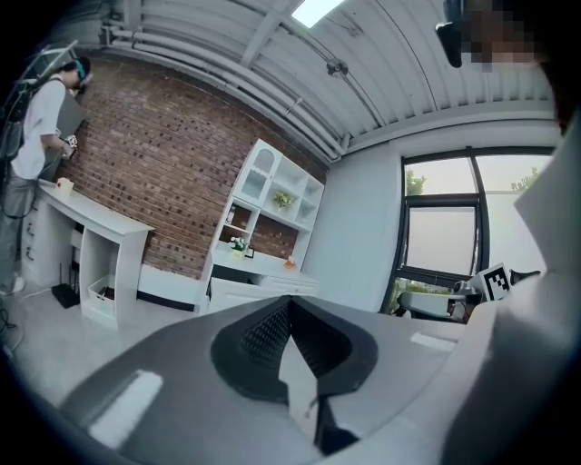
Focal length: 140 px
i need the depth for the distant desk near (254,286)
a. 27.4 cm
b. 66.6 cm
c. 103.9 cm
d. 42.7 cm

b

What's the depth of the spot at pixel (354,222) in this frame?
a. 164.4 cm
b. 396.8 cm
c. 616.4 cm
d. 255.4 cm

a

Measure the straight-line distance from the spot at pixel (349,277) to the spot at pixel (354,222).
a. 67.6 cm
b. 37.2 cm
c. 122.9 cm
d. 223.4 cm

a

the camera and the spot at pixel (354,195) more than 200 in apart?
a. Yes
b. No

b

